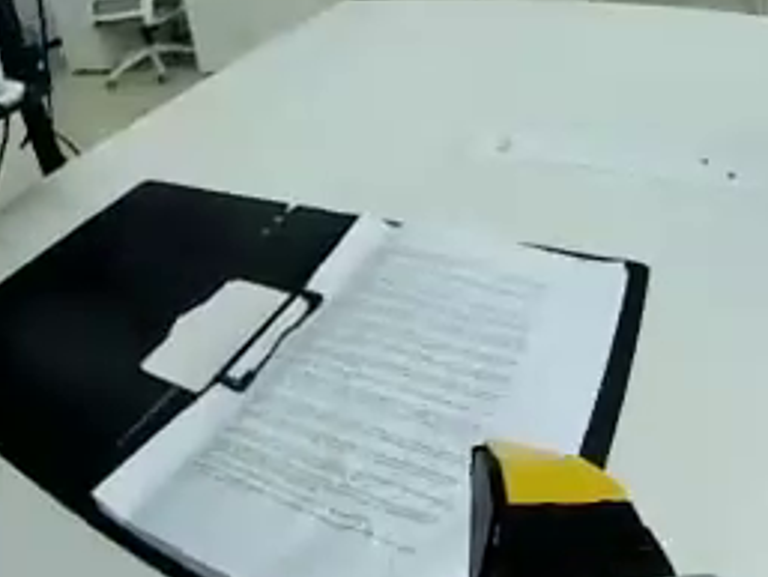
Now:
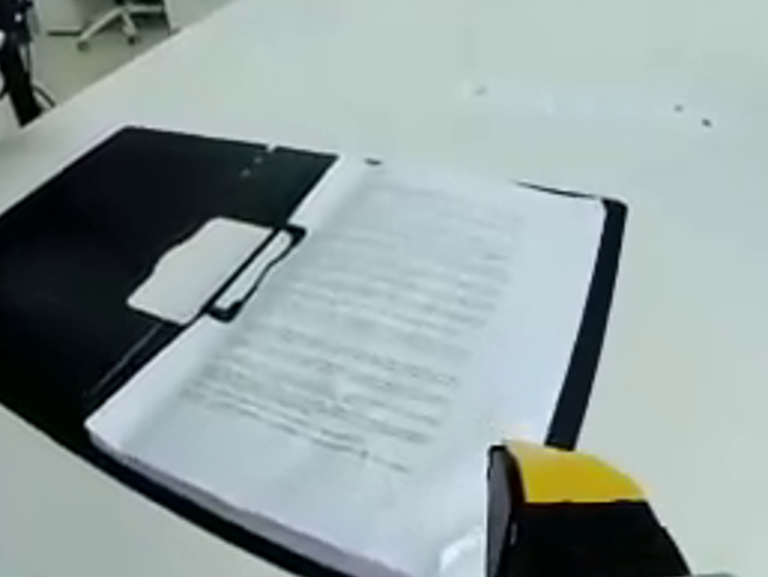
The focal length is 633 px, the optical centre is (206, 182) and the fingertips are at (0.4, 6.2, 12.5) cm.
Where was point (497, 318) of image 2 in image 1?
[512, 391]
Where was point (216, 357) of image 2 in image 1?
[226, 429]
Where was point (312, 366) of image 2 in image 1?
[321, 441]
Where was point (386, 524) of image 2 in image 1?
out of view
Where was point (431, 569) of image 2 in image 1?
out of view
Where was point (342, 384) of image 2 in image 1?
[351, 461]
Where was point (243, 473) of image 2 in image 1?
[249, 551]
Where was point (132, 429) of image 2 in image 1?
[141, 500]
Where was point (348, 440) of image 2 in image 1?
[354, 520]
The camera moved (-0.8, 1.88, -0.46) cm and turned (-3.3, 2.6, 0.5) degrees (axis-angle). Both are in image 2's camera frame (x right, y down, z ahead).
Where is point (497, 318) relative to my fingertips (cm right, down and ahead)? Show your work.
In image 1: (512, 391)
Lens distortion: too large to triangulate
Estimated depth ≈ 31.8 cm
Right of the camera ≈ 16.0 cm
Down from the camera ≈ 7.5 cm
From the fingertips = (right, down, depth) − fingertips = (16.0, 7.5, 31.8) − (0.4, 6.2, 12.5) = (15.6, 1.3, 19.3) cm
Between the fingers? no
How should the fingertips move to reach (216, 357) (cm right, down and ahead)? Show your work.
In image 1: (226, 429)
Lens distortion: too large to triangulate
Estimated depth ≈ 34.3 cm
Right of the camera ≈ 0.5 cm
Down from the camera ≈ 9.7 cm
From the fingertips = (right, down, depth) − fingertips = (0.5, 9.7, 34.3) − (0.4, 6.2, 12.5) = (0.1, 3.5, 21.8) cm
Between the fingers? no
